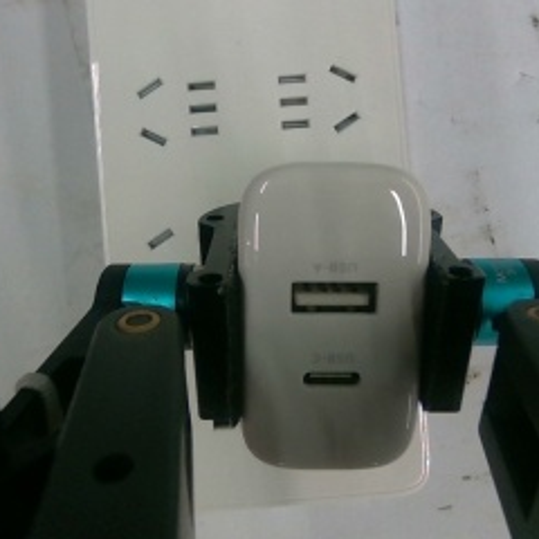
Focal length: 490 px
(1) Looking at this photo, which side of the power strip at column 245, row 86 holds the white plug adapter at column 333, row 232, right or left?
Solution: right
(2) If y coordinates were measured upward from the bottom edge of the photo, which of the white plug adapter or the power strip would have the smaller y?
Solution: the white plug adapter
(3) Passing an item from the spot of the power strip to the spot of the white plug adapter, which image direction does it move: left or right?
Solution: right
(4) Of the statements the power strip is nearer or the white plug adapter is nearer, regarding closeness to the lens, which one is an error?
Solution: the power strip is nearer
